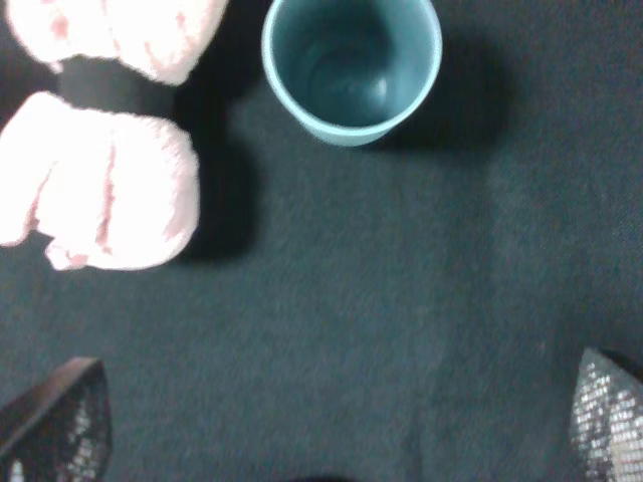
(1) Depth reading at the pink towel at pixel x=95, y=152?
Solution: 11.5 inches.
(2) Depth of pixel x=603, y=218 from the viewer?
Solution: 14.3 inches.
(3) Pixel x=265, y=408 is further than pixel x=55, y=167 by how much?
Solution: 3.1 inches.
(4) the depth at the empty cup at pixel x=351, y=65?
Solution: 14.0 inches.
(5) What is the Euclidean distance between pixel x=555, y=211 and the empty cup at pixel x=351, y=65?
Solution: 5.8 inches.
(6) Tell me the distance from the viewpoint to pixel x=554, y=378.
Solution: 14.6 inches.
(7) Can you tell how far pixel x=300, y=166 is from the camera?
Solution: 14.3 inches.
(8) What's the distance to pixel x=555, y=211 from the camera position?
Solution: 14.3 inches.
